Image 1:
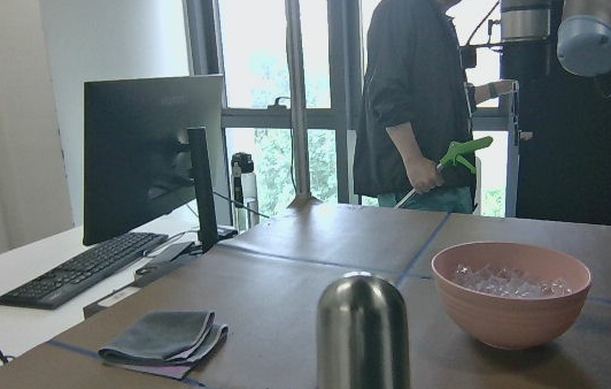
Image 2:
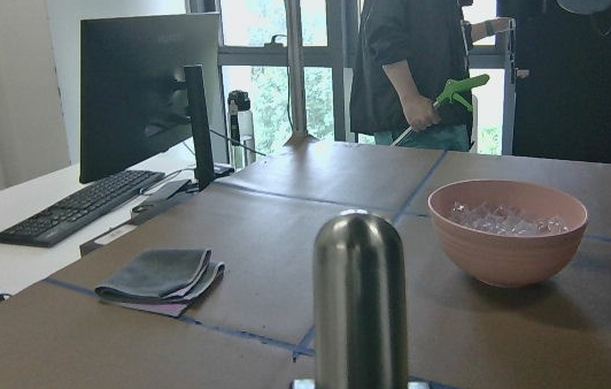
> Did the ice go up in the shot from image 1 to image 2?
Yes.
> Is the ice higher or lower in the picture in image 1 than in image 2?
Lower.
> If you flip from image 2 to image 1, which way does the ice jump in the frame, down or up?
Down.
